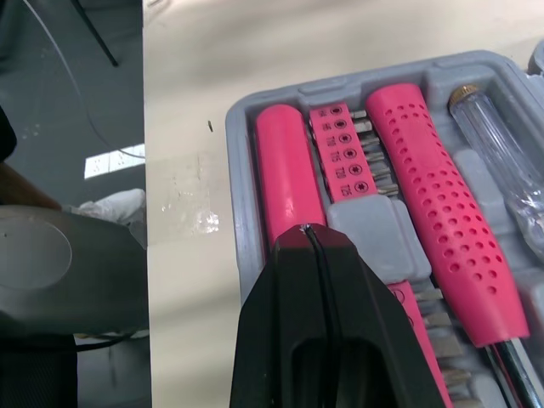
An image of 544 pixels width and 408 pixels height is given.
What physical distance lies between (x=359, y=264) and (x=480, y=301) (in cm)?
5.3

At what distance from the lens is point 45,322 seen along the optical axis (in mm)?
222

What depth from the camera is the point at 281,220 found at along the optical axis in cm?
11.6

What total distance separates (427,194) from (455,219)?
0.01 metres

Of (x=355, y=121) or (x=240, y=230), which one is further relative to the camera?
(x=355, y=121)

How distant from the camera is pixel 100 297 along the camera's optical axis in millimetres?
248

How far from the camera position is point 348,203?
0.12 meters

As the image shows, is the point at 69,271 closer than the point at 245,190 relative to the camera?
No

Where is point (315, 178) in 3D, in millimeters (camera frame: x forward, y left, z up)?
(129, -16, 10)

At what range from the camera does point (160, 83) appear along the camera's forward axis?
0.626ft

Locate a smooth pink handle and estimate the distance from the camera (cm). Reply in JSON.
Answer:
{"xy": [289, 187], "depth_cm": 12.1}

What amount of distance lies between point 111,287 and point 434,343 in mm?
234

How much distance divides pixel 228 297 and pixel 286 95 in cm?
8.8

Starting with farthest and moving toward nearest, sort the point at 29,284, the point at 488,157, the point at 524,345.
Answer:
the point at 29,284, the point at 488,157, the point at 524,345

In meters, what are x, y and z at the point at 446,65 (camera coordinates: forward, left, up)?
(0.142, -0.074, 0.061)

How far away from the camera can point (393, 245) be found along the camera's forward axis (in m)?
0.11

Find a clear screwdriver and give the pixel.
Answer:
(501, 161)

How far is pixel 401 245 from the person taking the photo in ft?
0.36

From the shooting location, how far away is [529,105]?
126mm
